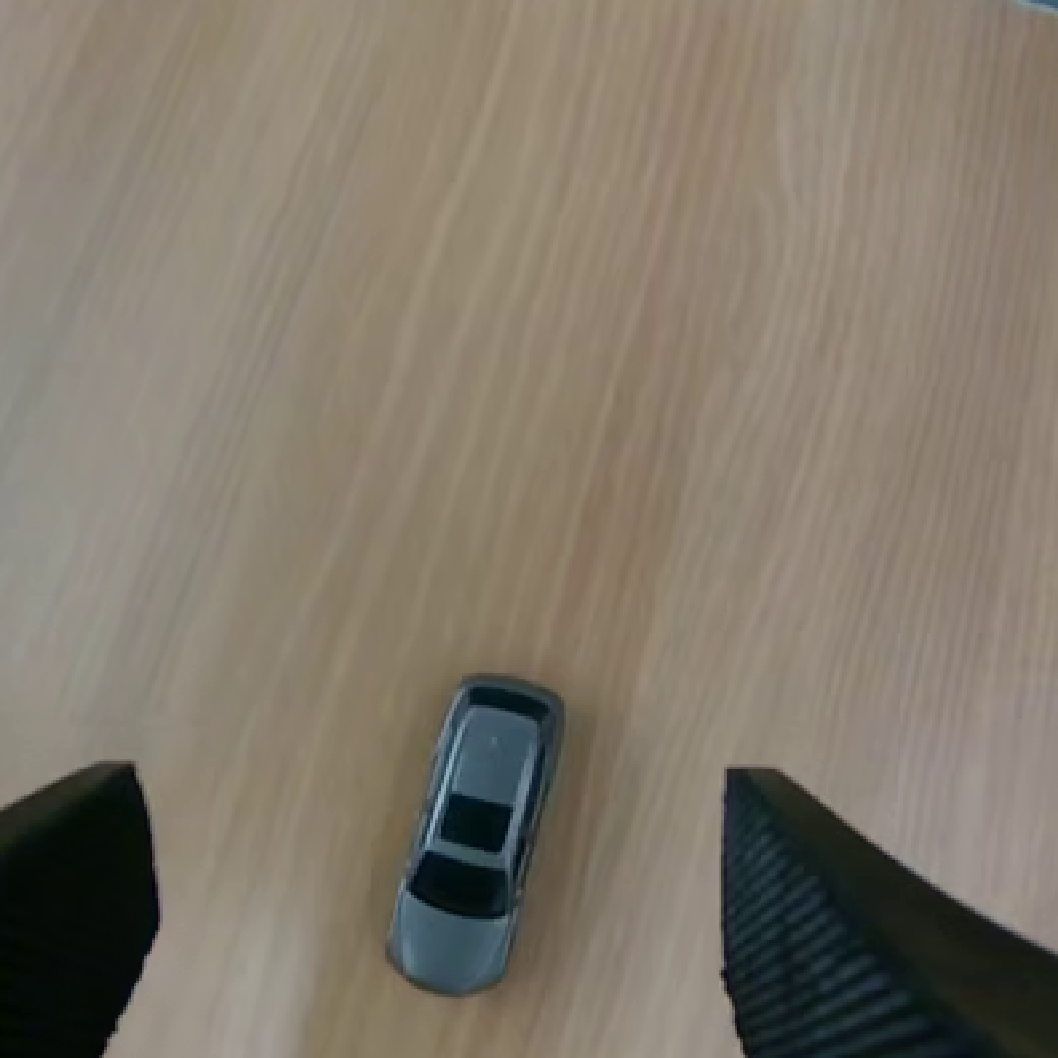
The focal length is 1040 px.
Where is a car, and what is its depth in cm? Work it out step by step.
Location: (498, 752)
Opposite edges: (436, 992), (515, 678)
Size in pixels = sqrt((515 - 436)^2 + (992 - 678)^2) = 324 px
True size: about 6.8 cm
Distance = focal length * true size / size in pixels = 1040 * 6.8 / 324 = 21.8 cm
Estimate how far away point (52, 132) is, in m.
0.263
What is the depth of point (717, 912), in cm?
23.8
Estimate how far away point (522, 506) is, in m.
0.253
